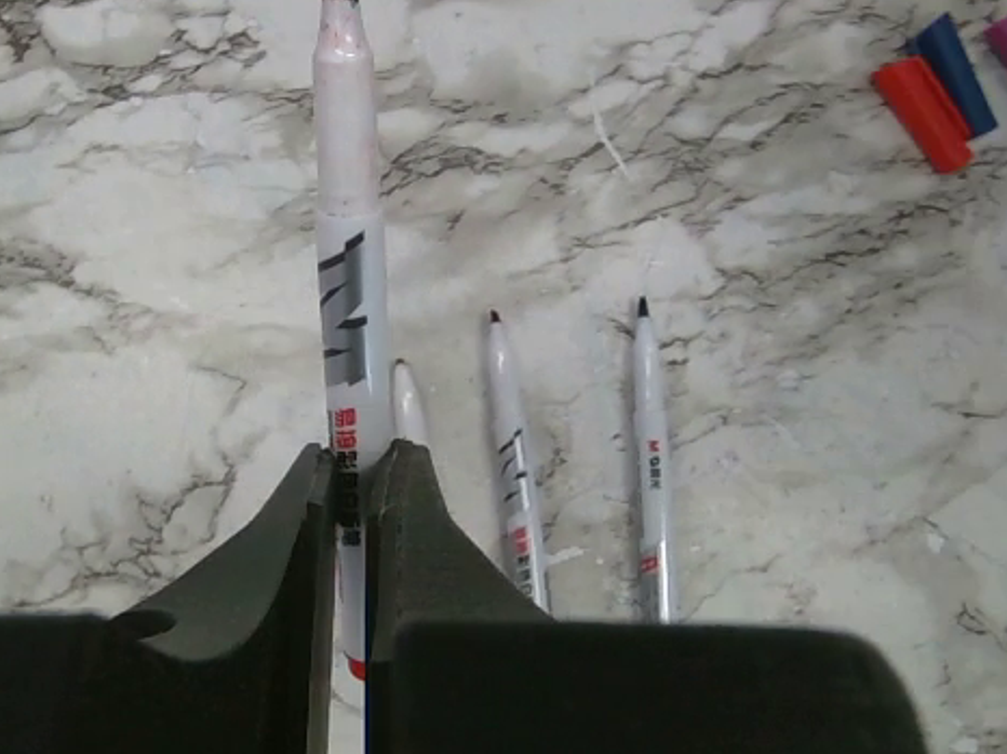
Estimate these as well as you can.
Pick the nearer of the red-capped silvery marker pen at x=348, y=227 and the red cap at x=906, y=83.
red-capped silvery marker pen
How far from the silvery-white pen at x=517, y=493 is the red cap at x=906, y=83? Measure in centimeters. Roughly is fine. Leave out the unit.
18
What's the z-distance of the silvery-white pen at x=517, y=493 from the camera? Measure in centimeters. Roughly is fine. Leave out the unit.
26
